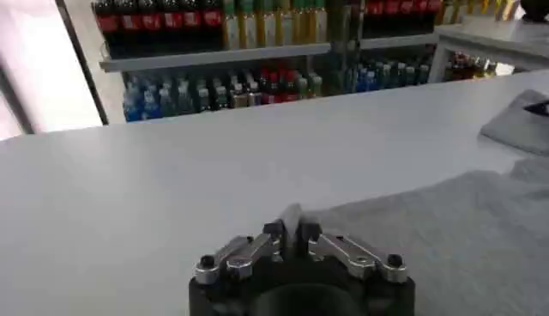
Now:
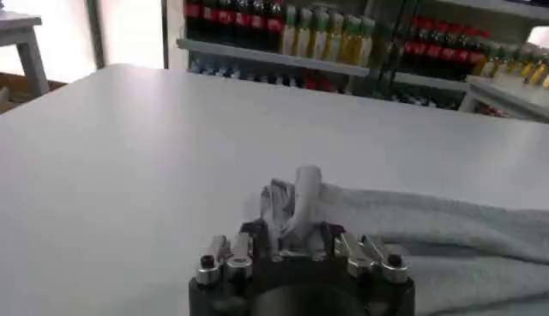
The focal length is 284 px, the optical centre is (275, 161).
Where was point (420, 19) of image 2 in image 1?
out of view
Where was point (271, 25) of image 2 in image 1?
[209, 19]
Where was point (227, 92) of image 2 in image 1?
[186, 143]
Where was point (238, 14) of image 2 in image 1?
[167, 15]
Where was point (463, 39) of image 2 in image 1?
out of view
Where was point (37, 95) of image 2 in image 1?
out of view
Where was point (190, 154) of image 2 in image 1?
out of view
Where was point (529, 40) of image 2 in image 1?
out of view
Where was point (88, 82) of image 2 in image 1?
out of view
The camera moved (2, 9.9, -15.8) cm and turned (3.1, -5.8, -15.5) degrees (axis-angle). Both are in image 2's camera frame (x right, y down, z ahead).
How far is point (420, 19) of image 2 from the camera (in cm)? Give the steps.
Same point in image 1: out of view, so can't triangulate
Depth by eye ≈ 134.3 cm
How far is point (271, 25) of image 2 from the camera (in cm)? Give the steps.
Same point in image 1: (209, 19)
Lens distortion: small
Without the rotation = (209, 19) rotated by (-3.1, 5.8, 15.5) degrees = (276, 31)
Disparity in y = 31 - 25 = 6 px, too small to triangulate
Depth by eye ≈ 123.8 cm
